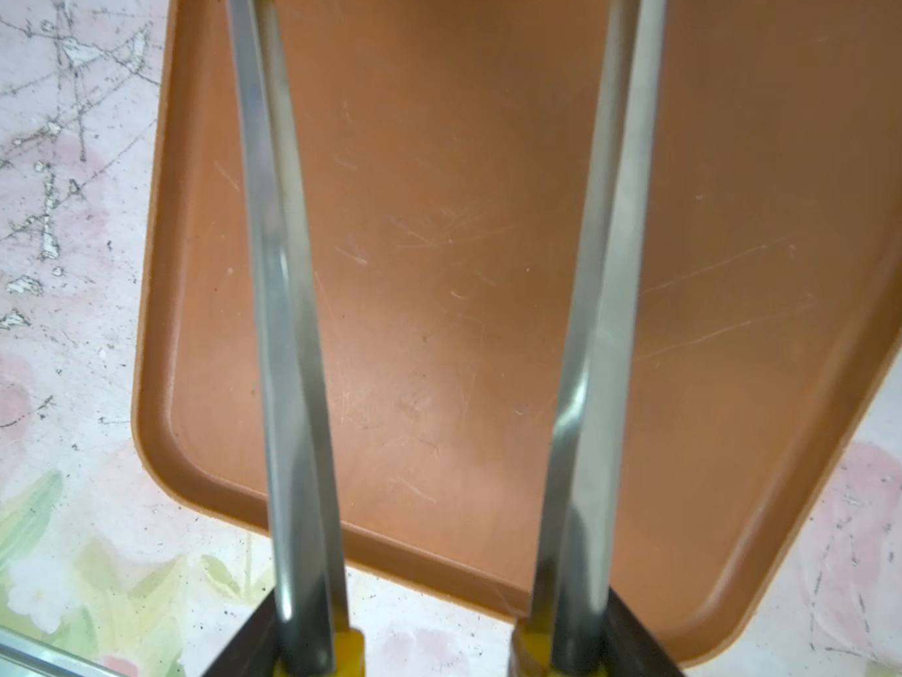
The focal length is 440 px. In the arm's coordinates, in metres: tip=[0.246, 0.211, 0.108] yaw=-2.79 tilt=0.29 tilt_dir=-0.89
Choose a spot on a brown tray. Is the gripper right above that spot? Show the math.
Brown tray: at (849, 81)
Going straight down, the gripper lands at: (458, 435)
Offset right in the image ≈ 0.126 m
Offset up in the image ≈ 0.121 m
Image right, in the arm's axes = (cos(yaw), sin(yaw)) = (cos(-2.79), sin(-2.79)) = (-0.939, -0.344)
Image up, in the arm's axes = (-sin(yaw), cos(yaw)) = (0.344, -0.939)
Move = offset right · image right + offset up · image up = 0.126 · (-0.939, -0.344) + 0.121 · (0.344, -0.939) = (-0.077, -0.157) m
New position = tip + move = (0.246, 0.211) + (-0.077, -0.157) = (0.169, 0.054) m
Length of the move = √((-0.077)² + (-0.157)²) = 0.175 m
Lined up (within 0.02 m)? 0.175 ≥ 0.02, so no
